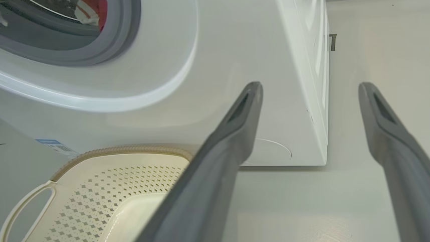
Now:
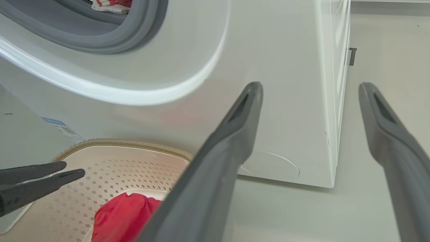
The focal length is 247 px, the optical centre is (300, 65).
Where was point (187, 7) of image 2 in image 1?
[159, 9]
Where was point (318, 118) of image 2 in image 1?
[298, 98]
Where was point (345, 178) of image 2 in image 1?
[336, 156]
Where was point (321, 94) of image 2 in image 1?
[296, 74]
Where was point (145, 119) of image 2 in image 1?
[137, 124]
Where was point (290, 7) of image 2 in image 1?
out of view
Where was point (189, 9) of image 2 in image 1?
[161, 10]
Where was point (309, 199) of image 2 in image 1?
[305, 179]
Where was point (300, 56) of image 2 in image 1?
[269, 41]
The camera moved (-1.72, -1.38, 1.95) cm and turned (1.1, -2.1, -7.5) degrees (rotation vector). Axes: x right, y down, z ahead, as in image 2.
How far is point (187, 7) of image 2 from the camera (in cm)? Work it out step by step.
Same point in image 1: (159, 9)
Lens distortion: small
Without the rotation = (159, 9) rotated by (-1.1, 2.1, 7.5) degrees = (179, -2)
Disparity in y = -2 − 7 = -9 px, too small to triangulate
Depth ≈ 22.2 cm
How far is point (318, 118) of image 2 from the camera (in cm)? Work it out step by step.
Same point in image 1: (298, 98)
Lens distortion: small
Without the rotation = (298, 98) rotated by (-1.1, 2.1, 7.5) degrees = (302, 103)
Disparity in x = 302 − 318 = -16 px
Pixels from centre = 302 − 300 = 2 px
Depth = (focal length × move right − pixels from centre × move ahead) ÷ disparity = (247 × (-1.72) − 2 × 1.95) ÷ (-16) = (-424.84 − 3.9) ÷ (-16) = -428.74 ÷ (-16) = 26.8 cm
